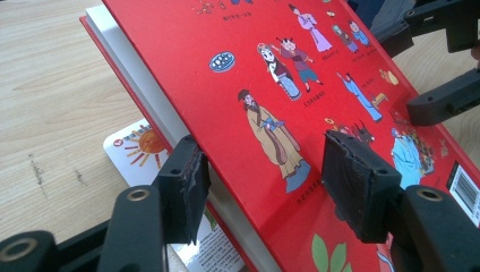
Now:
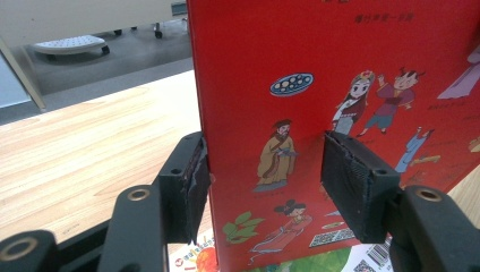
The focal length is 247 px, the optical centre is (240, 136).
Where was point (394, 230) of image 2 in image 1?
on the gripper
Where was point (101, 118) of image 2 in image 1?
[23, 17]
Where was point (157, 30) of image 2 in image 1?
out of view
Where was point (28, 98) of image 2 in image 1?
out of view
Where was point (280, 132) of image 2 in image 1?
moved
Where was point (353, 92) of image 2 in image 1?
moved
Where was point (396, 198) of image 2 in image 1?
on the gripper
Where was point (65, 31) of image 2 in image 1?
out of view
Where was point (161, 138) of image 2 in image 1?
hidden
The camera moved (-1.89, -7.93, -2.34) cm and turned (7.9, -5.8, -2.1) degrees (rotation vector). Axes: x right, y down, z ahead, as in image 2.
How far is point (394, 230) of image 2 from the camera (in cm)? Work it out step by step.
Match in image 1: it moves with the camera, so can't triangulate
Depth ≈ 6.7 cm
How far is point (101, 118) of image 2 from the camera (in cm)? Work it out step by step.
Match in image 1: (23, 17)
Lens distortion: small
With the camera's turn undone = (23, 17) rotated by (-7.9, 5.8, 2.1) degrees = (77, 57)
Disparity in y = 57 − 118 = -61 px
Pixels from centre = 57 − 136 = -79 px
Depth = (focal length × move down − pixels from centre × move ahead) / disparity = (247 × (-7.93) − (-79) × (-2.34)) / (-61) = (-1958.71 − 184.86) / (-61) = -2143.57 / (-61) = 35.1 cm
